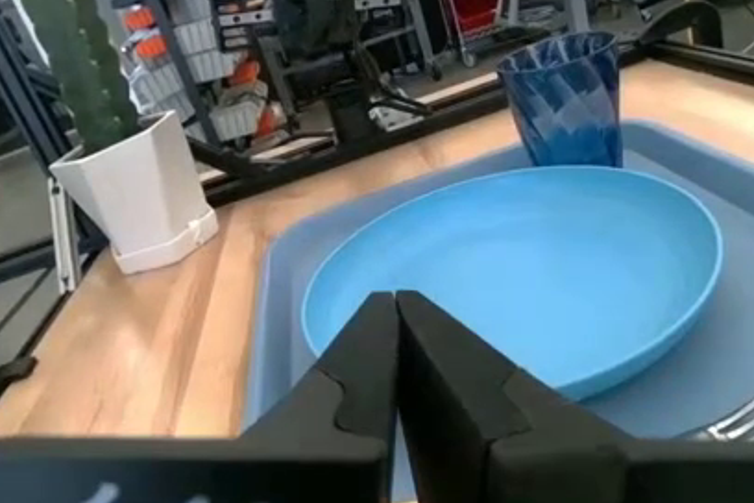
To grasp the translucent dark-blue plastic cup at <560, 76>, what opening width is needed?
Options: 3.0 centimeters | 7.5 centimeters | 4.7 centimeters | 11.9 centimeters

7.5 centimeters

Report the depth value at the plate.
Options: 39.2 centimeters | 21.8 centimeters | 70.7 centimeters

39.2 centimeters

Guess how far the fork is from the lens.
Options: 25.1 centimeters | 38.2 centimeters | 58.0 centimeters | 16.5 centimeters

25.1 centimeters

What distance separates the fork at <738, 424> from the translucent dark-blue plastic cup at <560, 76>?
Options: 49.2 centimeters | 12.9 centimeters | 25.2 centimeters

25.2 centimeters

